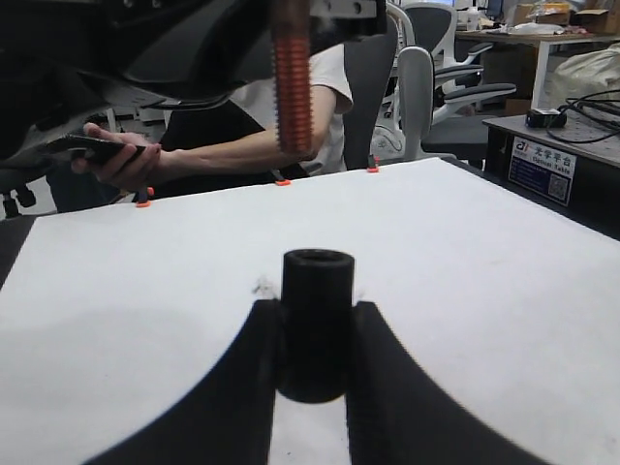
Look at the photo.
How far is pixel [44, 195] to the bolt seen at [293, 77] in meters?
Close to 2.280 m.
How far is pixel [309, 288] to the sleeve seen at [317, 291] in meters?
Close to 0.002 m.
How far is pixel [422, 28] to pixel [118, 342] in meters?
Close to 2.956 m.
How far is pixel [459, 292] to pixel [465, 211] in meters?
Close to 0.184 m.
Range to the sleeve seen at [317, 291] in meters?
Maybe 0.105 m.
